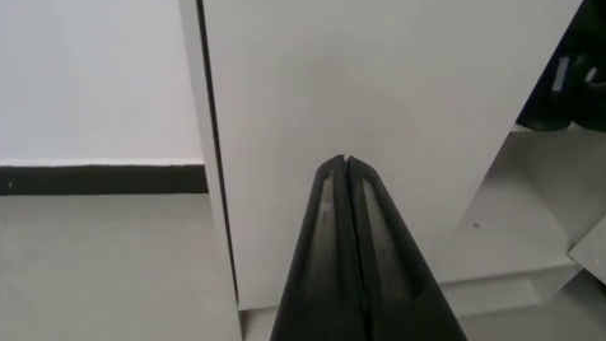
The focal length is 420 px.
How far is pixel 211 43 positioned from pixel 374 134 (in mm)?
110

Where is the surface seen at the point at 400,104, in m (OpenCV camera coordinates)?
(0.055, -0.037, 0.237)

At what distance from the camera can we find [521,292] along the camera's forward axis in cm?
54.6

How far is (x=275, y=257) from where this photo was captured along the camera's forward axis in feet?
1.066

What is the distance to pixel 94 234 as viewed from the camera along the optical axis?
0.564 m

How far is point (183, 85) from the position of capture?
0.507m

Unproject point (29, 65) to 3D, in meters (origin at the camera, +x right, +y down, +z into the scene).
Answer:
(-0.307, -0.118, 0.477)

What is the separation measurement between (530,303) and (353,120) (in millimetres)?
459

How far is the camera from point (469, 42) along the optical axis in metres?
0.217

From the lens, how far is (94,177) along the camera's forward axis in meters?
0.584

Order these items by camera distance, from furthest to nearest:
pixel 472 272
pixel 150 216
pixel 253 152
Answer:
pixel 150 216
pixel 472 272
pixel 253 152

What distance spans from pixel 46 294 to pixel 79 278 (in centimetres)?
4.0

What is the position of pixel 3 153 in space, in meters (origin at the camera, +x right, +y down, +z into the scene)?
(-0.399, -0.023, 0.560)

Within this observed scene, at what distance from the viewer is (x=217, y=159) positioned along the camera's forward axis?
23.3 cm

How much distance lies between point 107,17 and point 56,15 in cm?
5.1

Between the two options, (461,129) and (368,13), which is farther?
(461,129)

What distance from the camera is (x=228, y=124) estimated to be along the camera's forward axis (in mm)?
215

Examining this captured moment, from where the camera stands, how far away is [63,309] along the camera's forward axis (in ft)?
1.636

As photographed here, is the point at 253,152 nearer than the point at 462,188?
Yes

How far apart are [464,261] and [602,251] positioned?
5.87 inches

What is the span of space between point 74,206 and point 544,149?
2.107 feet

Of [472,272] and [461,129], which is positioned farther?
[472,272]

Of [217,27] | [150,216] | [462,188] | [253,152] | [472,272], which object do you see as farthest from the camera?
[150,216]
